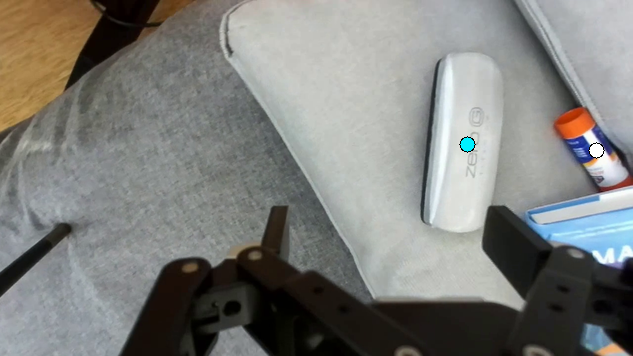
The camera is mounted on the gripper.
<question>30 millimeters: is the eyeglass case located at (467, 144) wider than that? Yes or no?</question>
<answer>yes</answer>
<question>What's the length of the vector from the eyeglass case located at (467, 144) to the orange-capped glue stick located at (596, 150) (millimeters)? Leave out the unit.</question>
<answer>139</answer>
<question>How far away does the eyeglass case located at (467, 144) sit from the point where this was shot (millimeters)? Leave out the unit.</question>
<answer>317</answer>
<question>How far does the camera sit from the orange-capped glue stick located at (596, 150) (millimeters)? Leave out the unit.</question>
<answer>348</answer>
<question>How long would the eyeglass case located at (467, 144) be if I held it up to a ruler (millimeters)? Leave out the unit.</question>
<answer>160</answer>
